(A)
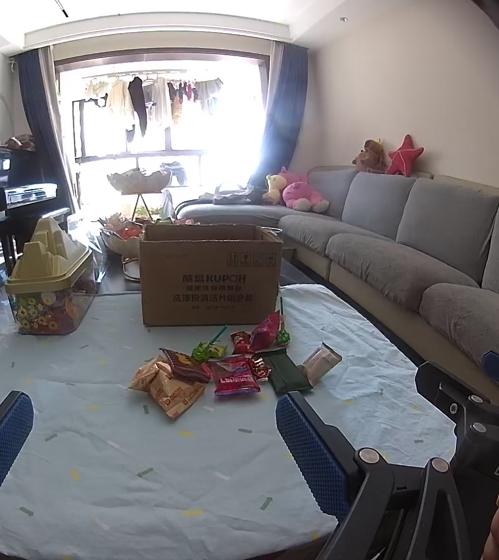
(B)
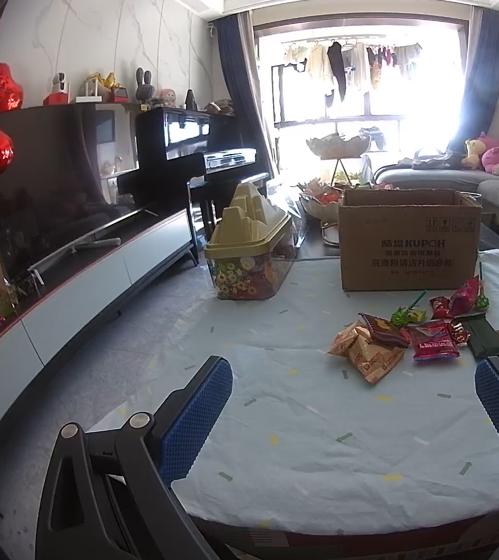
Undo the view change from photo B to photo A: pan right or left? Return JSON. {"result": "left"}
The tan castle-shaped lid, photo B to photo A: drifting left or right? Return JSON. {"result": "left"}
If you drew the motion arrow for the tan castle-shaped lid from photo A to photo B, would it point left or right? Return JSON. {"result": "right"}
